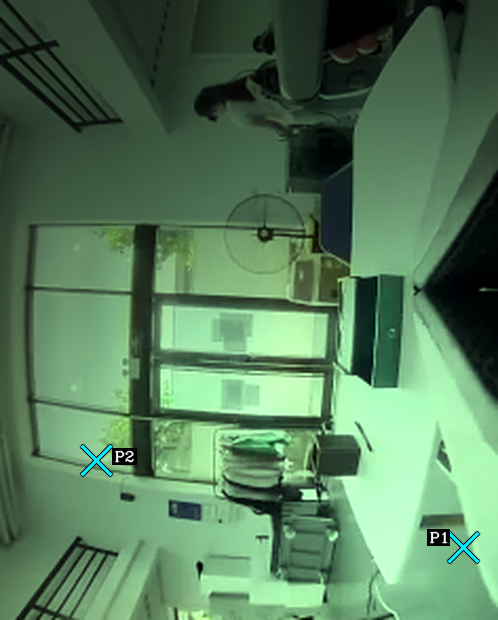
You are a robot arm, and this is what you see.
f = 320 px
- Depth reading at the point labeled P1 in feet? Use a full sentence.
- The image puts the point labeled P1 at a depth of 4.2 feet.
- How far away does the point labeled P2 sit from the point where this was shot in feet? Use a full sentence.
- The point labeled P2 lies at roughly 14.3 feet from the camera.
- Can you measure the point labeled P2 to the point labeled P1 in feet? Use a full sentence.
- In the real scene, the point labeled P2 and the point labeled P1 are separated by 15.6 feet, point to point.
